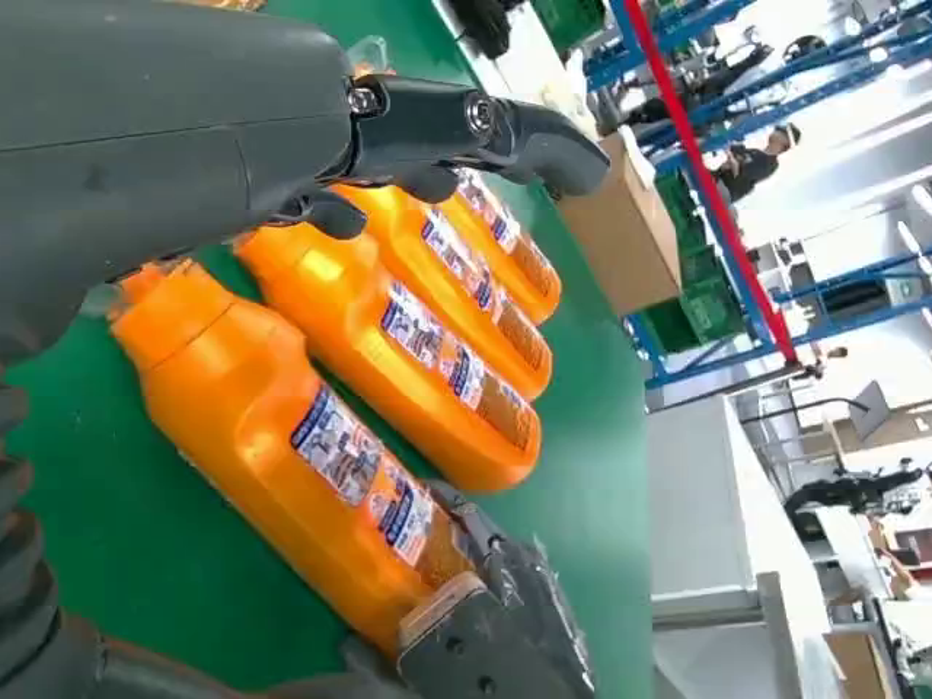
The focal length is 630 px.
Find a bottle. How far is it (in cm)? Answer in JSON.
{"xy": [380, 341], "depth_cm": 37.2}
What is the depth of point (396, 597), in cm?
31.2
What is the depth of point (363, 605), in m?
0.310
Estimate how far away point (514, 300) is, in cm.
55.9
